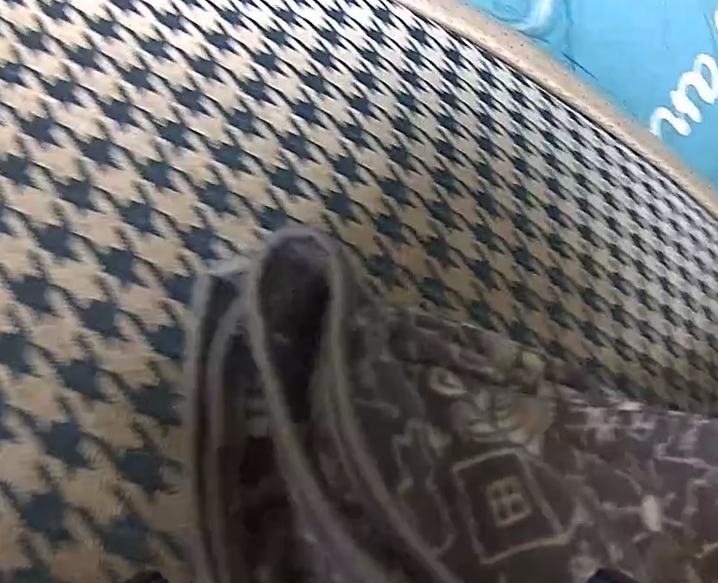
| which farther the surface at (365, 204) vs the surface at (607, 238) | The surface at (607, 238). |
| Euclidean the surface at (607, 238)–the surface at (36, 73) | 31.0cm. |
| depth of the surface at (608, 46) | 44.8cm. |
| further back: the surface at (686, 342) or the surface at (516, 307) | The surface at (686, 342). |
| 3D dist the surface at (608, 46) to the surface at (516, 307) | 28.0cm. |
